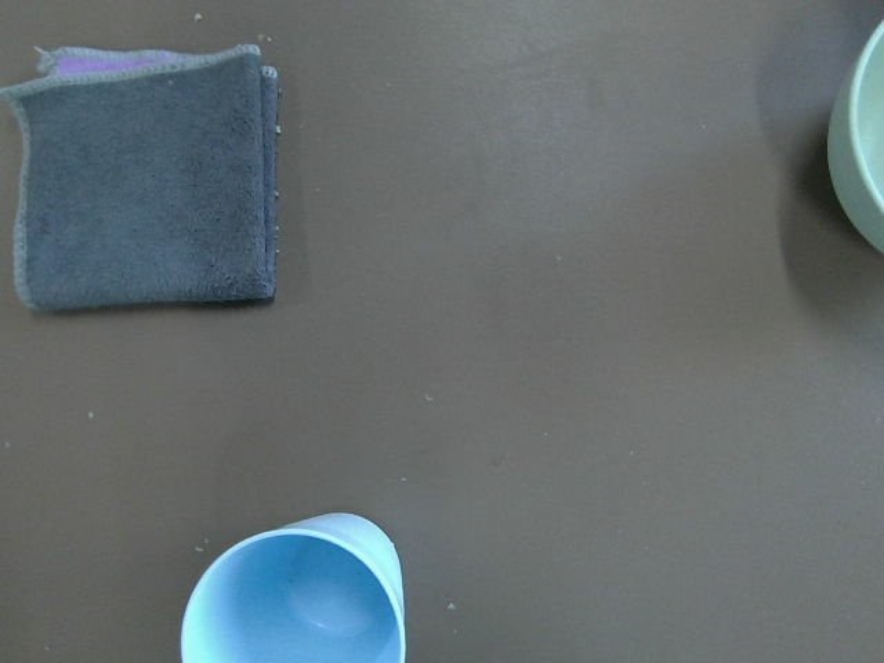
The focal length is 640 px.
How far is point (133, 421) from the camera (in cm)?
31.1
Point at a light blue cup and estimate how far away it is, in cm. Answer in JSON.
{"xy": [308, 590], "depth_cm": 29.9}
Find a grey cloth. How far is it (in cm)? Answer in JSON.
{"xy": [148, 200], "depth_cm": 31.1}
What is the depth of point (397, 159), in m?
0.317
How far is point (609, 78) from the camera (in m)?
0.316
